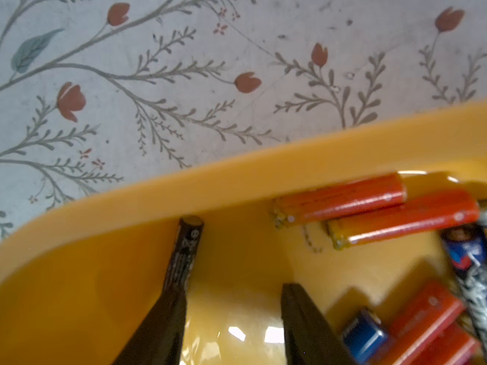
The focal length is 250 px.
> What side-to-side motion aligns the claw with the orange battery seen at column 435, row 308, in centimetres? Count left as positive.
-6.2
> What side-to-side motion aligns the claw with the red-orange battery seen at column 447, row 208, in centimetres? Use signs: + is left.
-6.6
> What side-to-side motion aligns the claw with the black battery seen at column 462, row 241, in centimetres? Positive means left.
-7.0
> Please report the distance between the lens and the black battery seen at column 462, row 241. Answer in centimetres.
7.9
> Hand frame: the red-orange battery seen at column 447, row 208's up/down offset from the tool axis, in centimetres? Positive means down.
-3.8
